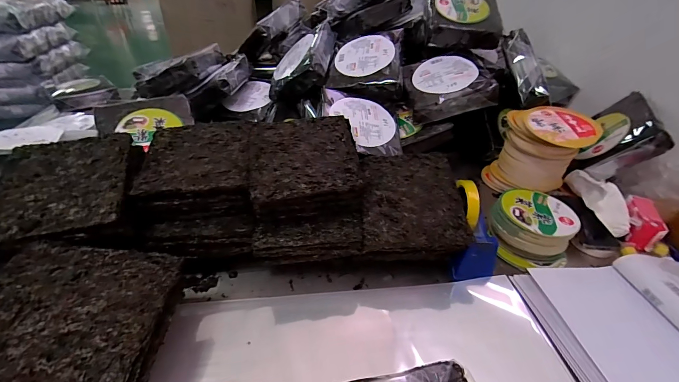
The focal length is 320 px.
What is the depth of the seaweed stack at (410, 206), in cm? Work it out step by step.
Edges: (363, 230), (472, 231)
Real size ≈ 19.9 cm
Size in pixels = √((472 - 363)² + (231 - 230)²) = 109 px
Distance = focal length × real size / size in pixels = 320 × 19.9 / 109 = 58.4 cm
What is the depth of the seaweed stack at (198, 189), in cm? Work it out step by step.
Edges: (196, 123), (196, 257)
Real size ≈ 24.4 cm
Size in pixels = 257 - 123 = 134 px
Distance = focal length × real size / size in pixels = 320 × 24.4 / 134 = 58.3 cm
